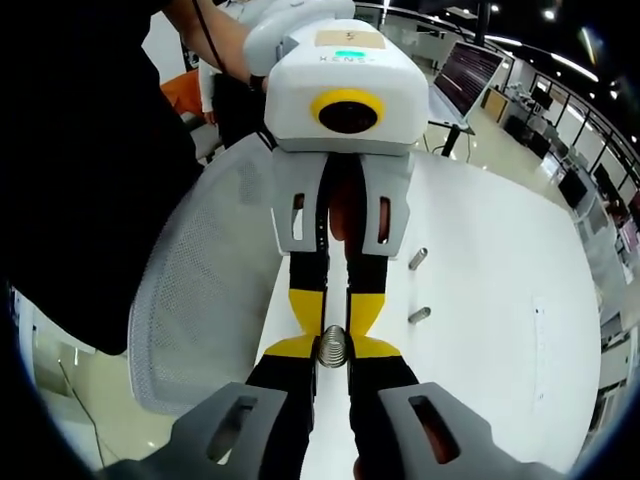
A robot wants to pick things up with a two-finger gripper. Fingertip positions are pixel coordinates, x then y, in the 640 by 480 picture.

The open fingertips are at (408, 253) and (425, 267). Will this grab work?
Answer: Yes

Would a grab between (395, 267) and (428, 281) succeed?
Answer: No

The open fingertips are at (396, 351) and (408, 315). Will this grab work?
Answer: No

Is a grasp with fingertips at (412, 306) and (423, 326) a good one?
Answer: Yes

